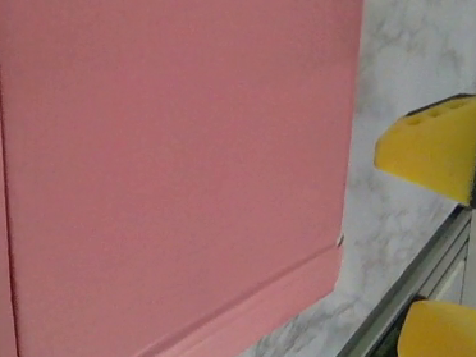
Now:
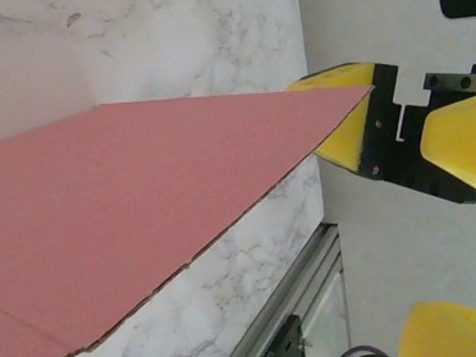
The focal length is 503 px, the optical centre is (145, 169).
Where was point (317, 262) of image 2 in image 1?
[448, 245]
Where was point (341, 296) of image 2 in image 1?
[459, 286]
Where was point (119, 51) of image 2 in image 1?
out of view
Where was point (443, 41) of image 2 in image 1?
out of view
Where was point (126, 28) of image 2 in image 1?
out of view
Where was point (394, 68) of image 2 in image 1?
moved
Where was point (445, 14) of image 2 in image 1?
out of view
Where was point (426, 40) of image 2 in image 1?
out of view
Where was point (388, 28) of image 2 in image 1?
out of view
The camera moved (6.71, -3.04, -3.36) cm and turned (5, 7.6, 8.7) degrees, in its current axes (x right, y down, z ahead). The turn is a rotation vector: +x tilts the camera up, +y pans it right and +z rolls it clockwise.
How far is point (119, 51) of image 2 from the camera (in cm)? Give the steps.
Match in image 1: out of view, so can't triangulate
Estimated depth ≈ 32.9 cm
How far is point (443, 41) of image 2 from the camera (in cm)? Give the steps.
Match in image 1: out of view, so can't triangulate
Estimated depth ≈ 59.9 cm
